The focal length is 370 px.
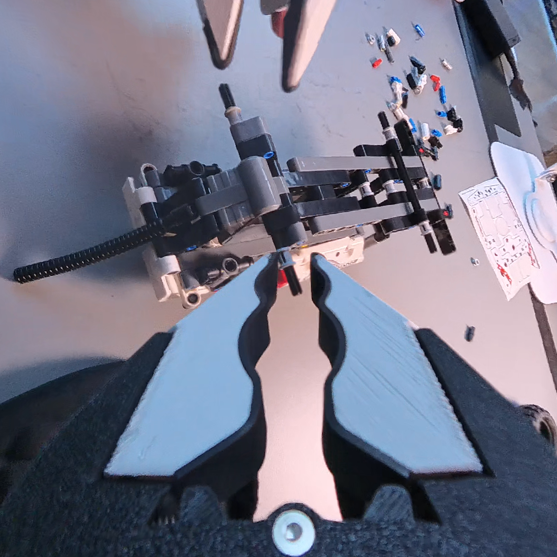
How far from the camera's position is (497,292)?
39.8 centimetres

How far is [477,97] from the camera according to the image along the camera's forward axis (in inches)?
20.06

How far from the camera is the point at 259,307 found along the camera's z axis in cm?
10.4

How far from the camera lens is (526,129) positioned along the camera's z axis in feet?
1.90

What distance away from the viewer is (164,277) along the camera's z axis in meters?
0.17

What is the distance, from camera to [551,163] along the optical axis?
227.8cm

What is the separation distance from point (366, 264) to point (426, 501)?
25.3 centimetres

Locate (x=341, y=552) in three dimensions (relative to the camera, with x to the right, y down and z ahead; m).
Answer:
(0.009, 0.037, 0.047)

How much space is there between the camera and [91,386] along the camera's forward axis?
0.534 ft

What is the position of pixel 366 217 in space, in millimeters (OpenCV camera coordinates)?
(48, -32, 195)

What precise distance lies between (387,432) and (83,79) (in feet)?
0.80

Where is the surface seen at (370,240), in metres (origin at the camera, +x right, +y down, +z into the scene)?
(0.075, -0.029, 0.289)

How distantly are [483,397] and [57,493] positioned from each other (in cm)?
8.1

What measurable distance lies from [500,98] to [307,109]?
0.42m

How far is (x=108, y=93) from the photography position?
0.23 meters

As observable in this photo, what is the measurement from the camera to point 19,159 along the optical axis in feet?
0.63
